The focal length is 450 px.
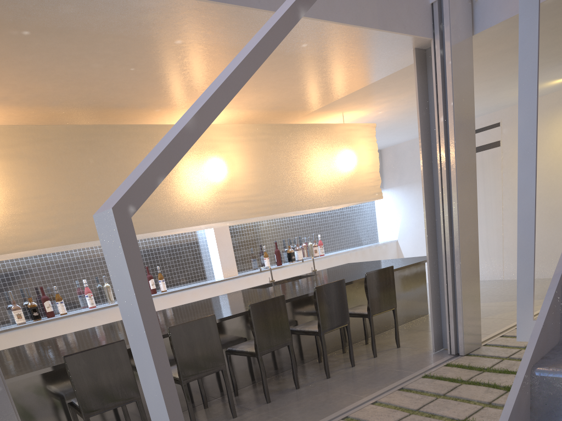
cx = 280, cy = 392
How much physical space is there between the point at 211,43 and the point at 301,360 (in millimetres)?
1349

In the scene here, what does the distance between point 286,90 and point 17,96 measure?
106 cm

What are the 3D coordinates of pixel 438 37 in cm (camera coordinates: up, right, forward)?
(130, 58, 166)

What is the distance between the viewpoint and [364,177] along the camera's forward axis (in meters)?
2.66

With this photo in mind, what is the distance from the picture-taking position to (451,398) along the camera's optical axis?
1.61 meters

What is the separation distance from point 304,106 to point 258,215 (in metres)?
0.60

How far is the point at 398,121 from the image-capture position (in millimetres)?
3033

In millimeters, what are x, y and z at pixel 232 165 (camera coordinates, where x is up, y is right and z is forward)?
(1068, -229, 2127)

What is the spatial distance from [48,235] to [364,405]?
53.2 inches

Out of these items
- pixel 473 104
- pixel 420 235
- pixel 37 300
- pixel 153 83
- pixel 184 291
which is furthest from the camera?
pixel 420 235

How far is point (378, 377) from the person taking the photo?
194cm

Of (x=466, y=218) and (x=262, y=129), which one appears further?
(x=262, y=129)

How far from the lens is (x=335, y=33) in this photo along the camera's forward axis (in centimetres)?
147

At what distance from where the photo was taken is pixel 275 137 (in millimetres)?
2250

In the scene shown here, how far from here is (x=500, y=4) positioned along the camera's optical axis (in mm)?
1618

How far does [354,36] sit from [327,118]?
3.72 feet

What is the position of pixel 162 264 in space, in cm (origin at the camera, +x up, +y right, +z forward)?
(90, -83, 317)

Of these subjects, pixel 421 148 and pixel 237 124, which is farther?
pixel 237 124

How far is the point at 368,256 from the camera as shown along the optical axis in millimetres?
4134

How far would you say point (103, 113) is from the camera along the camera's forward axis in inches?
71.9

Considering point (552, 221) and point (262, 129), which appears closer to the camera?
point (262, 129)

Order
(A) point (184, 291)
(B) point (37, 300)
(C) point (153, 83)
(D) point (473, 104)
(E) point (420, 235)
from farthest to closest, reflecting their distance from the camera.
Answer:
1. (E) point (420, 235)
2. (A) point (184, 291)
3. (B) point (37, 300)
4. (D) point (473, 104)
5. (C) point (153, 83)

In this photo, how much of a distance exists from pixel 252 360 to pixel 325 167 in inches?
46.9
